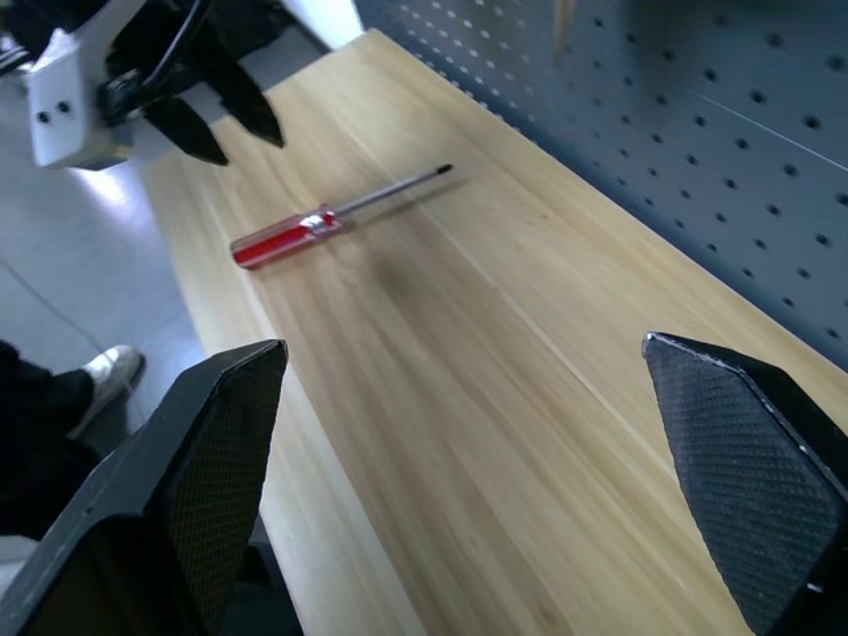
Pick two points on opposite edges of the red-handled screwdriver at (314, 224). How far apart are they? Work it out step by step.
Physical span ~ 17.5 cm
Endpoints: (235, 259), (452, 166)
Apparent span = sqrt((452 - 235)**2 + (259 - 166)**2) = 236 px
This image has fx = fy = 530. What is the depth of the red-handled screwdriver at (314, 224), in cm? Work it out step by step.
Distance from the camera = focal length * physical span / apparent span = 530 * 17.5 / 236 = 39.3 cm
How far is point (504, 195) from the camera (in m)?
0.37
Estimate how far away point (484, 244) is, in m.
0.35
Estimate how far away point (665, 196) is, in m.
0.30
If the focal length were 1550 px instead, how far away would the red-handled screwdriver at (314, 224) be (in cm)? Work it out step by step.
Distance from the camera = focal length * physical span / apparent span = 1550 * 17.5 / 236 = 114.9 cm
